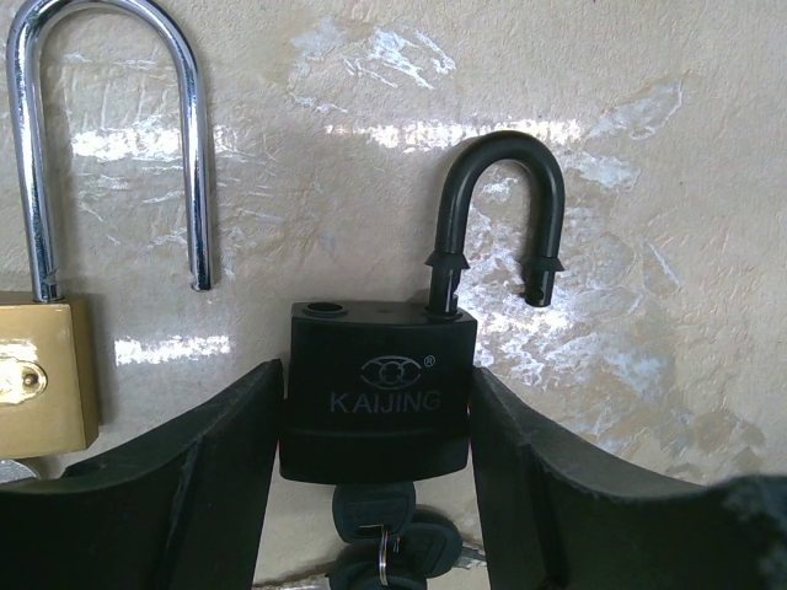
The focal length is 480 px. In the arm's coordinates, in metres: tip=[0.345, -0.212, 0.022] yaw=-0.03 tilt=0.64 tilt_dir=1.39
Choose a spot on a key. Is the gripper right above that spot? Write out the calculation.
Key: at (364, 509)
Where the gripper would land: (374, 377)
Error right in the picture ≈ -0.004 m
Error up in the picture ≈ -0.040 m
Picture right, in the arm's axes = (cos(yaw), sin(yaw)) = (cos(-0.03), sin(-0.03)) = (1.000, -0.030)
Picture up, in the arm's axes = (-sin(yaw), cos(yaw)) = (0.030, 1.000)
Move = error right × picture right + error up × picture up = -0.004 × (1.000, -0.030) + (-0.040) × (0.030, 1.000) = (-0.005, -0.040) m
Goal = tip + move = (0.345, -0.212) + (-0.005, -0.040) = (0.340, -0.252) m
Length of the move = √((-0.005)² + (-0.040)²) = 0.040 m
Lined up (within 0.02 m)? 0.040 ≥ 0.02, so no
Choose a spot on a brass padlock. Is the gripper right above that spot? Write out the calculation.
Brass padlock: at (47, 377)
Where the gripper would land: (374, 377)
Error right in the picture ≈ -0.092 m
Error up in the picture ≈ 0.005 m
Picture right, in the arm's axes = (cos(yaw), sin(yaw)) = (cos(-0.03), sin(-0.03)) = (1.000, -0.030)
Picture up, in the arm's axes = (-sin(yaw), cos(yaw)) = (0.030, 1.000)
Move = error right × picture right + error up × picture up = -0.092 × (1.000, -0.030) + 0.005 × (0.030, 1.000) = (-0.092, 0.008) m
Goal = tip + move = (0.345, -0.212) + (-0.092, 0.008) = (0.253, -0.204) m
Length of the move = √((-0.092)² + 0.008²) = 0.092 m
Lined up (within 0.02 m)? 0.092 ≥ 0.02, so no
